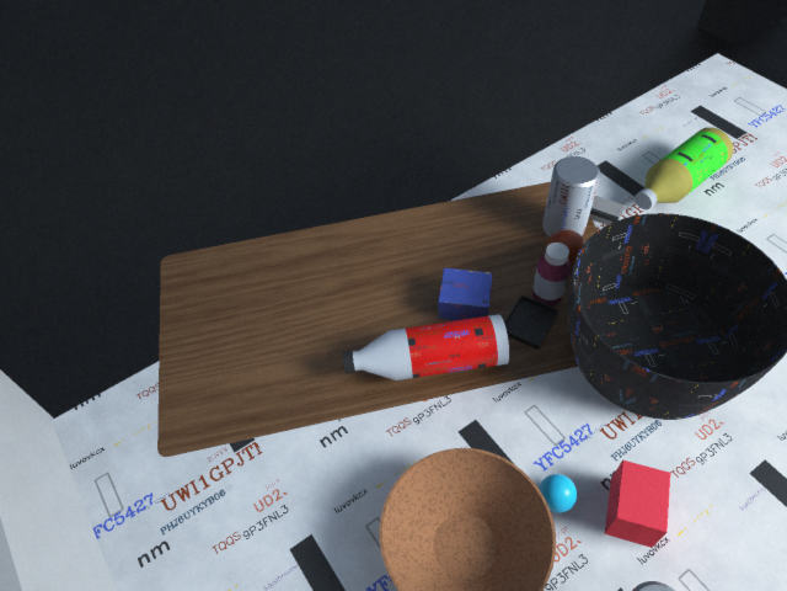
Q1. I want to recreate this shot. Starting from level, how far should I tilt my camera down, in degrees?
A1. 53 degrees

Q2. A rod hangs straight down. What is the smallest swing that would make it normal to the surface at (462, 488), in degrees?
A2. 43 degrees

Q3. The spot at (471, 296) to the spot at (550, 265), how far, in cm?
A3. 11.4 cm

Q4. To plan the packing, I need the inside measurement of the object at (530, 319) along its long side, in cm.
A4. 6.5 cm

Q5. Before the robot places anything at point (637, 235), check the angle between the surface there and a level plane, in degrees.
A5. 84 degrees

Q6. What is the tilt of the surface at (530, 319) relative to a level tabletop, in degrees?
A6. 0 degrees

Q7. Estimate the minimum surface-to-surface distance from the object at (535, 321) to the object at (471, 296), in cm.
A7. 2.2 cm

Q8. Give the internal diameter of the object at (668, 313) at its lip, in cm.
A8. 25.1 cm

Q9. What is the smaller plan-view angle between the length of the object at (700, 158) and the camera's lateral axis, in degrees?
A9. 40 degrees

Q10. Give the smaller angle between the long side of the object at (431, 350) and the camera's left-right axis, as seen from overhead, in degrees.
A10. 8 degrees

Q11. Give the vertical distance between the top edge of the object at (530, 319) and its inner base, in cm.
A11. 0.8 cm

